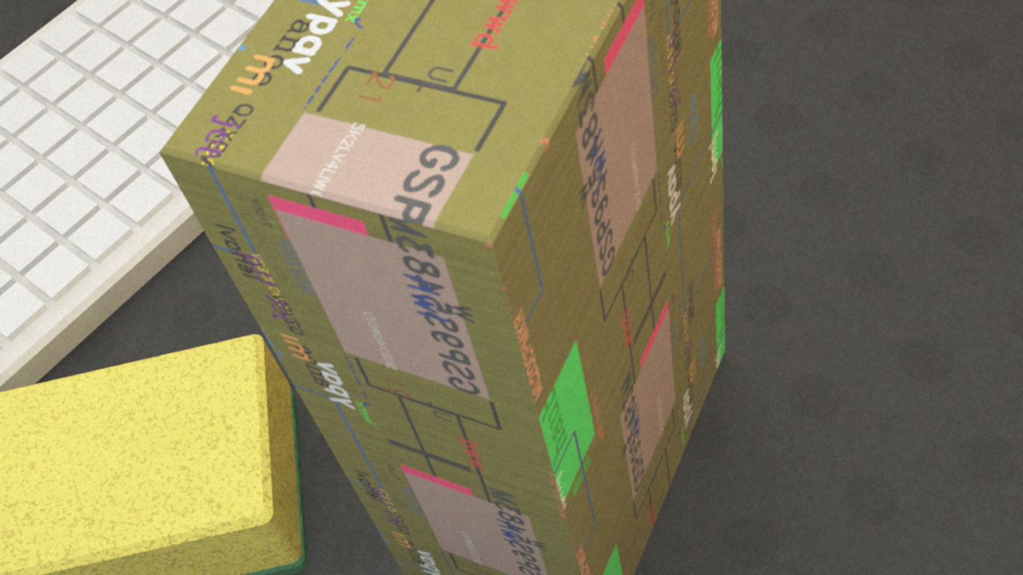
By my estimate, point 200,136 is 19.7 cm from the camera.
Between point 200,136 and point 367,261, the distance is 3.4 cm.
Straight-line distance, point 203,30 to point 209,144: 29.2 cm.
In this photo, of point 233,279 and point 209,144, the one closer to the camera is point 209,144.
The real-world distance between point 233,279 and point 224,120 is approximately 3.8 cm.
The estimated depth of point 224,120 from the camera is 19.9 cm.
Of point 203,30 and point 367,261, the one with the larger depth is point 203,30.
Point 35,276 lies at roughly 40.9 cm from the camera.
